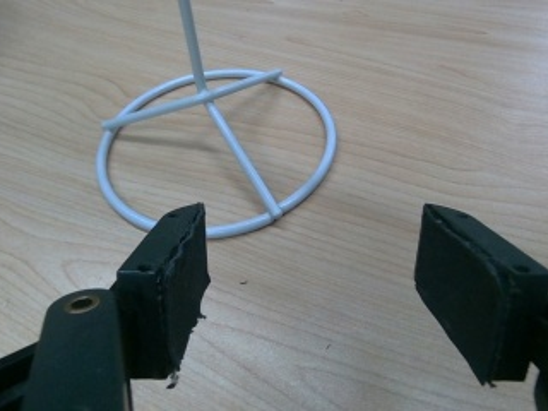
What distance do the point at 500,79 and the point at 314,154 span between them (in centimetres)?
14.1

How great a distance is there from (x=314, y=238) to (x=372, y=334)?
0.05 meters

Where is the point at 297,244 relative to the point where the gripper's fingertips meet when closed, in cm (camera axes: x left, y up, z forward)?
(0.0, -1.1, 5.8)

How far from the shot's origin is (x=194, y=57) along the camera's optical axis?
0.18m

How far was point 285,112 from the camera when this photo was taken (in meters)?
0.23

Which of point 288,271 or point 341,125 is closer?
point 288,271

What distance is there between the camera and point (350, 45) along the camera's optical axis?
0.896 ft

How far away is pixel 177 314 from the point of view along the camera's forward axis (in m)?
0.08

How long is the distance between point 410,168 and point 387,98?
0.199 feet

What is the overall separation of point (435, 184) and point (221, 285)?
0.12 metres

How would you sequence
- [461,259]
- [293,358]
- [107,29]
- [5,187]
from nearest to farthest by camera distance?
[461,259], [293,358], [5,187], [107,29]

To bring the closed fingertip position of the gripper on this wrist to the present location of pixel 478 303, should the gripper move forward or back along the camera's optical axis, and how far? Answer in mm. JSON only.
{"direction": "back", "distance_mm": 39}

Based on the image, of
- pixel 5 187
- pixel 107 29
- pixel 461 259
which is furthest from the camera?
pixel 107 29

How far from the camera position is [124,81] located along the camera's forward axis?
0.858ft

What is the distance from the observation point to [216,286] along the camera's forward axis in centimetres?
16.0

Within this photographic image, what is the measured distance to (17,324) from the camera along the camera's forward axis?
0.508 feet

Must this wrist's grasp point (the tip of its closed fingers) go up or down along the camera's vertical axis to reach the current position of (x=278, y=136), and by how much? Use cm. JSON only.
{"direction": "up", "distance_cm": 4.7}

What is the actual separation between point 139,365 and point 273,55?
0.801ft

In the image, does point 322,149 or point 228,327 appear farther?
point 322,149

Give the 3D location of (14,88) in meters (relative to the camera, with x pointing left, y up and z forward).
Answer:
(0.184, 0.083, 0.264)

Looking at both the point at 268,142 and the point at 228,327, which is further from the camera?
the point at 268,142

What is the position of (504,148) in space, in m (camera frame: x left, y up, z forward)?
(-0.125, 0.031, 0.199)

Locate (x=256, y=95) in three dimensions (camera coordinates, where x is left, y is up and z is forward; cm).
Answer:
(1.2, 7.2, 24.2)

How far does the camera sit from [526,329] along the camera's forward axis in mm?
67

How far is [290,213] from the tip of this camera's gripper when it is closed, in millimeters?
69

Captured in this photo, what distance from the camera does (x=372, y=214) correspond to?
0.583ft
